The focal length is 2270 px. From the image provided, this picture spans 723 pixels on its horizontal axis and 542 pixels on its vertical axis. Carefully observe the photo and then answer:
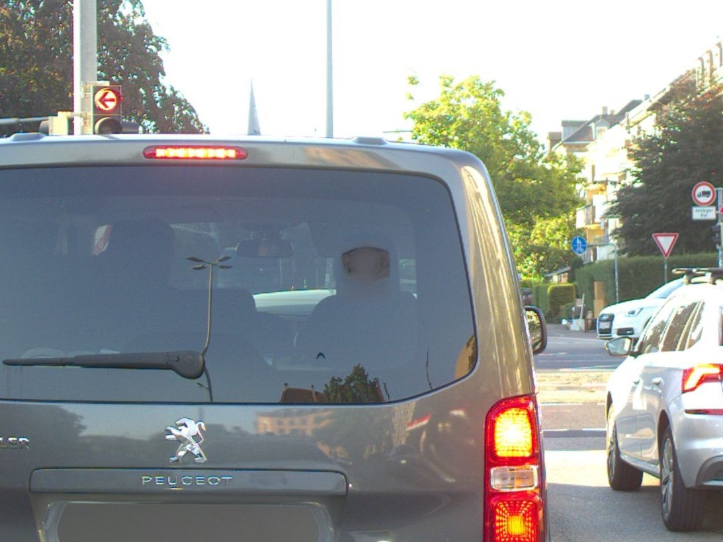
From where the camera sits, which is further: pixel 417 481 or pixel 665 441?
pixel 665 441

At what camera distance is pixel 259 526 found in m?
5.53

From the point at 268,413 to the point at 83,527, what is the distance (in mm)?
536

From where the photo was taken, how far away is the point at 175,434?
18.1ft

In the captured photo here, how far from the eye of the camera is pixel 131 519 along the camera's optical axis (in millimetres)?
5564

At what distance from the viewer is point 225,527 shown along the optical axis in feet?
18.1

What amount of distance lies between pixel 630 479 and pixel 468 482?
36.5ft

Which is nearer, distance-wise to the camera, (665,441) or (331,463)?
(331,463)

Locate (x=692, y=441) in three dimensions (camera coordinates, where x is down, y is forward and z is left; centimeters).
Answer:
(101, 1353, -198)

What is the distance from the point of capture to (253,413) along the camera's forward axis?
18.4 ft

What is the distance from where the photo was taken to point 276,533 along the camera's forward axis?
5.53 meters

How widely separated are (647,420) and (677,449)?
4.13 feet

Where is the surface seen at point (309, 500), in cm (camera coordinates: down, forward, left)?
(56, 554, 13)

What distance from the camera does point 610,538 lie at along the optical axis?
13.6 metres

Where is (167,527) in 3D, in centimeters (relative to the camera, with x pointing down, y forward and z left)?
(63, 558, 48)

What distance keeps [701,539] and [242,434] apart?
8479 mm

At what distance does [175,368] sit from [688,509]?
8.49 metres

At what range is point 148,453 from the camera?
18.2 ft

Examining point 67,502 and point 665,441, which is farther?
point 665,441

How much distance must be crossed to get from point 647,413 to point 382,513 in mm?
10288

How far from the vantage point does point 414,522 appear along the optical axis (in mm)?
5560
